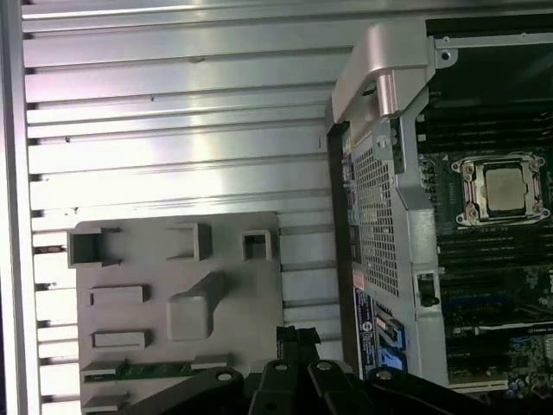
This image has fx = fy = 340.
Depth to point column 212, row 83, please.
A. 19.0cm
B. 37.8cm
B
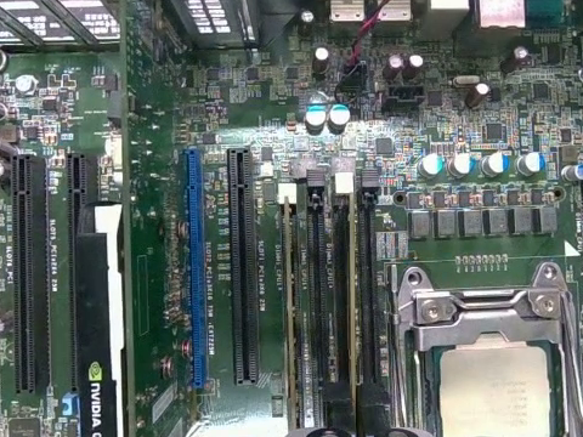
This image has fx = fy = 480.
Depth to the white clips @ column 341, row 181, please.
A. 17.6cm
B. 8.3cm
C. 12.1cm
A
